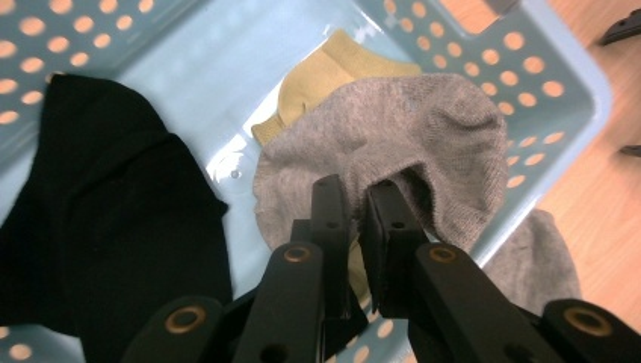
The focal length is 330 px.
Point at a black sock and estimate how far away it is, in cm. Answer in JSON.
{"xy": [97, 204], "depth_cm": 17.2}
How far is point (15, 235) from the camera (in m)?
0.167
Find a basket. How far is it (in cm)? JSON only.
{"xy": [561, 83], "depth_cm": 15.2}
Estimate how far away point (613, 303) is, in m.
0.236
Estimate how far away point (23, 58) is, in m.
0.147
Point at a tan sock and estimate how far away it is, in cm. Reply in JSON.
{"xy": [333, 77], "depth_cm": 20.5}
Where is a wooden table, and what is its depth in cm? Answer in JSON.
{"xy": [605, 227], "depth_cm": 23.8}
